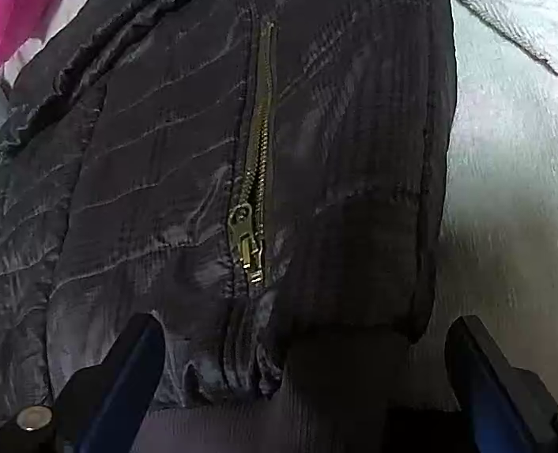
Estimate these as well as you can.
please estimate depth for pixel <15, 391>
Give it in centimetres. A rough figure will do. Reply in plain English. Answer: Pixel <15, 391> has a depth from the camera of 28 centimetres.
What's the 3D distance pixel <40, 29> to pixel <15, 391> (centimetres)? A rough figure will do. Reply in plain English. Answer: Pixel <40, 29> and pixel <15, 391> are 65 centimetres apart.
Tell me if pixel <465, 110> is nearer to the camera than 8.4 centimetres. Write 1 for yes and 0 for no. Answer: 0
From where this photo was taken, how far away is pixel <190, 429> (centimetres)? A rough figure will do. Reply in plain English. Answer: Pixel <190, 429> has a depth from the camera of 17 centimetres.
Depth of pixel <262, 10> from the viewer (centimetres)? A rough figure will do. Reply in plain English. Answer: Pixel <262, 10> sits 24 centimetres from the camera.
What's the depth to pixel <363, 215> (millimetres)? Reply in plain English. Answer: Pixel <363, 215> sits 130 millimetres from the camera.
